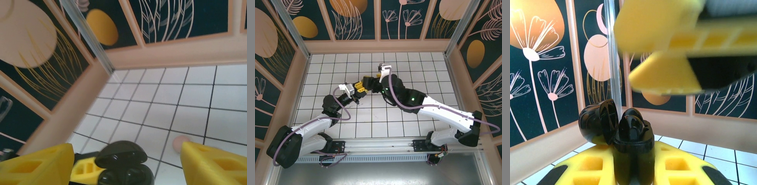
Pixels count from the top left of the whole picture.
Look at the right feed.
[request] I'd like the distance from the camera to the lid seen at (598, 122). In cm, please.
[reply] 7.5 cm
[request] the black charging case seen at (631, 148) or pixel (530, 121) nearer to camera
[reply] the black charging case seen at (631, 148)
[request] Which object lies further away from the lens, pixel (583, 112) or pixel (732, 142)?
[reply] pixel (732, 142)
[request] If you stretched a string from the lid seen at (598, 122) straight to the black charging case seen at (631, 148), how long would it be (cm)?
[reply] 2.1 cm
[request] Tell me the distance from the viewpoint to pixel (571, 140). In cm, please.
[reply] 69.0 cm
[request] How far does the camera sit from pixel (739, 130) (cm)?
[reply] 64.4 cm
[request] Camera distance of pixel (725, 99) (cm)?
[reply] 65.3 cm
